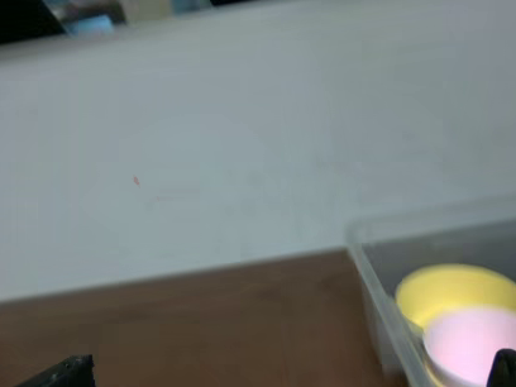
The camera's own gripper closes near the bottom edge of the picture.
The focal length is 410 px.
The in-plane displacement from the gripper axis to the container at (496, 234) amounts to 229 mm to the right and 127 mm down.
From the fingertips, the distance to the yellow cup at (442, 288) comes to 397 mm.
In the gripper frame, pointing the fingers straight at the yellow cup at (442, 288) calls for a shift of 174 mm to the right and 185 mm down.
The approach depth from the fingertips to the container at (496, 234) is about 322 mm.
